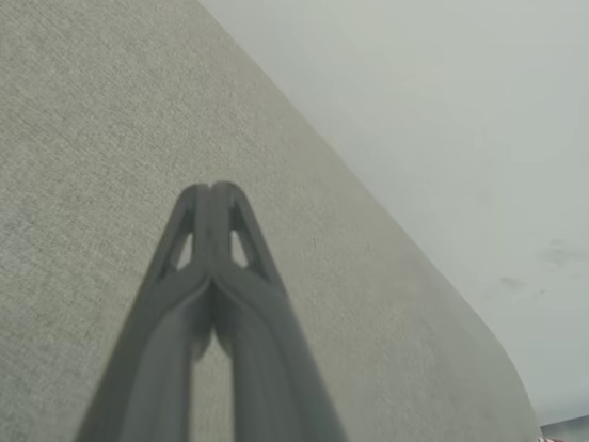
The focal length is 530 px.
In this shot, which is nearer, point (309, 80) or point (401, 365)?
point (401, 365)

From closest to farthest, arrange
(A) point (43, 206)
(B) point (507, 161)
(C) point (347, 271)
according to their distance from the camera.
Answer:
(A) point (43, 206)
(C) point (347, 271)
(B) point (507, 161)

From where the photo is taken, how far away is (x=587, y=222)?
0.848m

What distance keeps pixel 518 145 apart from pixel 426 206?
0.158 metres

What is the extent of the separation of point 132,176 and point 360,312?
198mm

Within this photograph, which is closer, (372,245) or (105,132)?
(105,132)

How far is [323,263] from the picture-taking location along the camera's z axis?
0.359 m

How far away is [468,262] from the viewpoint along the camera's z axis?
3.004 feet

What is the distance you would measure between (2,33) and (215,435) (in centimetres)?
19.6

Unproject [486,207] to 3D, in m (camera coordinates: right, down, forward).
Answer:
(0.292, -0.024, 0.833)

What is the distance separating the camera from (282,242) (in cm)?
32.6

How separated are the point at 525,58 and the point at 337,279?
18.11 inches

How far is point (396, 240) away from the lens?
50.3 cm

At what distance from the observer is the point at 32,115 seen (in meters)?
0.206

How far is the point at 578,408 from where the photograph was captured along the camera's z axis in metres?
1.232

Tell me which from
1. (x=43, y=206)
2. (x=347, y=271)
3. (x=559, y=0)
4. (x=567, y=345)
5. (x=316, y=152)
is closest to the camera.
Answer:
(x=43, y=206)

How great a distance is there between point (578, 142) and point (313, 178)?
1.663ft

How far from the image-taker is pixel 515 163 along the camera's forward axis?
0.773m

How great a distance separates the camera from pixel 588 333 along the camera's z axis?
3.416ft

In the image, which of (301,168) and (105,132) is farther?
(301,168)

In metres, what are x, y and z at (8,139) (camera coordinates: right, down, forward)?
(-0.112, -0.032, 0.191)

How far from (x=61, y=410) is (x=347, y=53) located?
22.63 inches

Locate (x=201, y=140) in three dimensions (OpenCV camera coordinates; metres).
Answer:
(-0.055, -0.048, 0.301)
